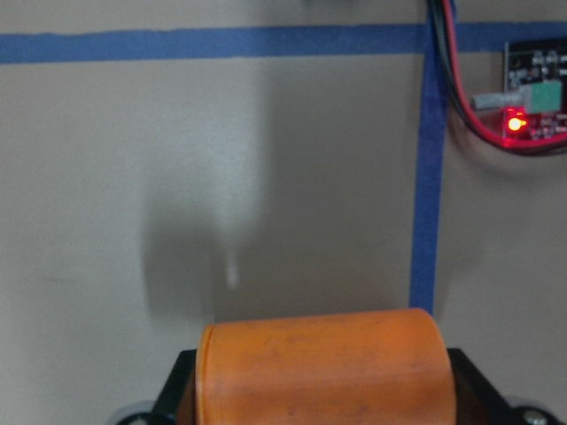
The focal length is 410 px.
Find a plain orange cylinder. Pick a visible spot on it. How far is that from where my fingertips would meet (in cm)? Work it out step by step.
Where the fingertips would meet: pixel (317, 361), depth ≈ 16.0 cm
Plain orange cylinder: pixel (375, 367), depth ≈ 11.8 cm
Ahead = object depth - fingertip depth = 11.8 - 16.0 = -4.2 cm
Right of the fingertips ≈ 1.3 cm
Down from the fingertips ≈ -1.3 cm
Distance = sqrt(ahead^2 + right^2 + down^2) = sqrt((-4.2)^2 + 1.3^2 + (-1.3)^2) = 4.6 cm
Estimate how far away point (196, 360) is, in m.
0.124
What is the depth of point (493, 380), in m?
0.177
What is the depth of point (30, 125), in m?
0.147
